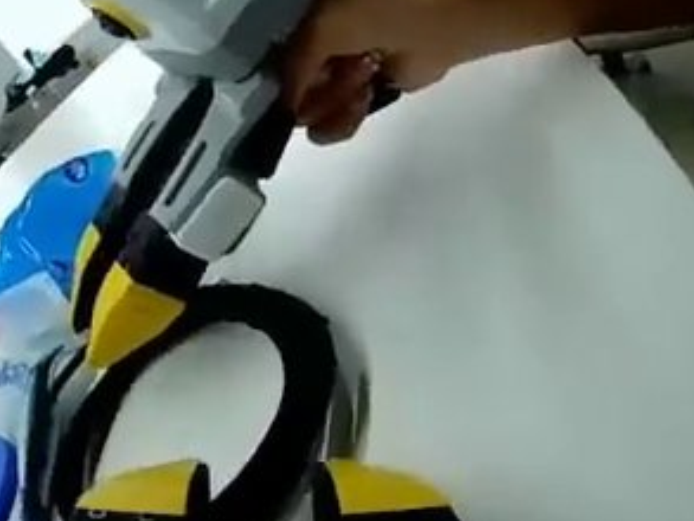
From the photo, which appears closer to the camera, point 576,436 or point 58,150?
point 576,436

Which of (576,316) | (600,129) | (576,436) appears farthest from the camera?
(600,129)

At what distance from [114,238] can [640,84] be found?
1620 mm

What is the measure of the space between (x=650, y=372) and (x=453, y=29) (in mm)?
155

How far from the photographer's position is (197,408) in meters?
0.188

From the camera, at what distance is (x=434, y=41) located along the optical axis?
197 millimetres

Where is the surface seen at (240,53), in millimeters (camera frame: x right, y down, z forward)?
(-35, -71, 158)

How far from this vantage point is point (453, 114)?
255 mm

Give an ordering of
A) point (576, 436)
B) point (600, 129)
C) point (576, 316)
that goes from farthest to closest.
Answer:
1. point (600, 129)
2. point (576, 316)
3. point (576, 436)

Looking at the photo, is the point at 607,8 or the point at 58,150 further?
the point at 58,150

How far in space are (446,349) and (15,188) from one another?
853 millimetres

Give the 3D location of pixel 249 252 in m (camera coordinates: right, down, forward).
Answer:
(-0.049, -0.004, 0.251)

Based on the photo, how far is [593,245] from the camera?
159mm

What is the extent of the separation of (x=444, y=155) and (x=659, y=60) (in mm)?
1639

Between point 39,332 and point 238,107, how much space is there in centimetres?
17.8

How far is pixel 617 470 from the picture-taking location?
107 millimetres

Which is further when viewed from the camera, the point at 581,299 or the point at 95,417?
the point at 95,417

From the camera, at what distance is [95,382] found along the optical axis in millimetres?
218

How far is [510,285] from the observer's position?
0.166 metres

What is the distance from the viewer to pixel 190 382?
0.658ft

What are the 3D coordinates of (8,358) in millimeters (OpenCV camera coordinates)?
(-193, 61, 238)

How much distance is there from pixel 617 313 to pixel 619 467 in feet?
0.160

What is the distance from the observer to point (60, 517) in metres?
0.155
